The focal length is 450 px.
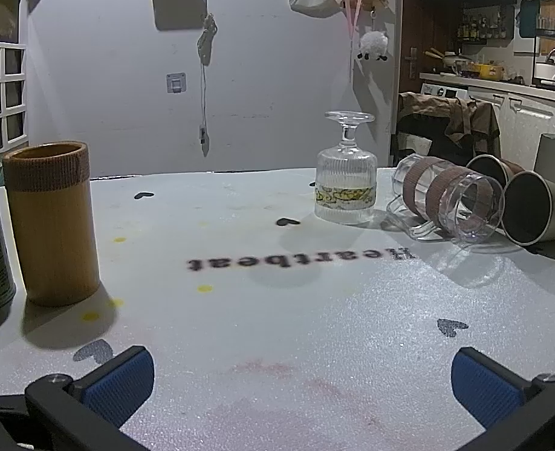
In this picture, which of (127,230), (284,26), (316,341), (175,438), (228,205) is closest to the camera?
(175,438)

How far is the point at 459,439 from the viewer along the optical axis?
20.2cm

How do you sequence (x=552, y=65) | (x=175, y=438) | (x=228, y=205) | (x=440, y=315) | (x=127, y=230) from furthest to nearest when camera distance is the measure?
1. (x=552, y=65)
2. (x=228, y=205)
3. (x=127, y=230)
4. (x=440, y=315)
5. (x=175, y=438)

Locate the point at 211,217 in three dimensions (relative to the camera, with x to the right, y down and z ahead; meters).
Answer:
(-0.076, -0.010, 0.521)

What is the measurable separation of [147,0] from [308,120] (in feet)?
1.929

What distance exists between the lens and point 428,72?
128.49 inches

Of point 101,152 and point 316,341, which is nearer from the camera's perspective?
point 316,341

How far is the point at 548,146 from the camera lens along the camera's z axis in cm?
52.4

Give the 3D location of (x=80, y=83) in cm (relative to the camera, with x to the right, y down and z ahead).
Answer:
(-56.8, -41.2, 116.6)

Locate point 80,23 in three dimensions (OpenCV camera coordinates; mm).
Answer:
(-563, -577, 1104)

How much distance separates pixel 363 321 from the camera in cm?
31.5

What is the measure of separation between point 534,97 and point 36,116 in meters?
2.212

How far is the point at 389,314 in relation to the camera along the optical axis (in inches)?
12.79

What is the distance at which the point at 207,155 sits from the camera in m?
1.299

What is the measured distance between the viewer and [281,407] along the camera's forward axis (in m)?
0.233

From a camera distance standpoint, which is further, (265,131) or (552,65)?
(552,65)

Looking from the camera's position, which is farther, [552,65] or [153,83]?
[552,65]

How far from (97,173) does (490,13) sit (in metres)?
3.011

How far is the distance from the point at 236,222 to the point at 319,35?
3.012 ft

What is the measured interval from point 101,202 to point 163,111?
0.732m

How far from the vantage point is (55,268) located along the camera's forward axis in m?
0.318

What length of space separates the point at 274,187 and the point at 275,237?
190mm

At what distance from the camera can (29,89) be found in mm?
1141
